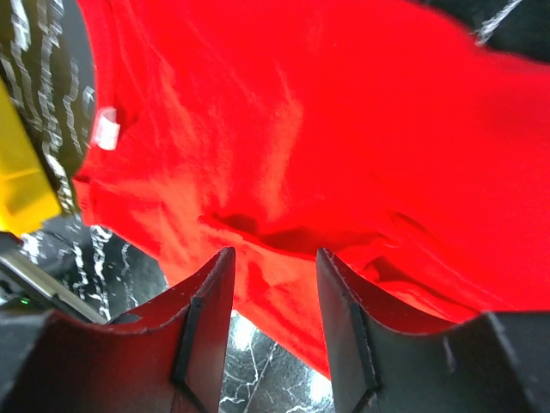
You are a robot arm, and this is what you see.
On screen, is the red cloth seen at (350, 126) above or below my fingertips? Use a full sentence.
In the picture, the red cloth seen at (350, 126) is above the fingertips.
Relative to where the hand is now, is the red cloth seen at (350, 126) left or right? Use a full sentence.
To line up with the red cloth seen at (350, 126), the gripper must shift right.
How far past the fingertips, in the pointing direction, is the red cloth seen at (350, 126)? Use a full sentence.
Only counting the approach direction, the red cloth seen at (350, 126) is forward of the fingertip plane by 0.060 m.
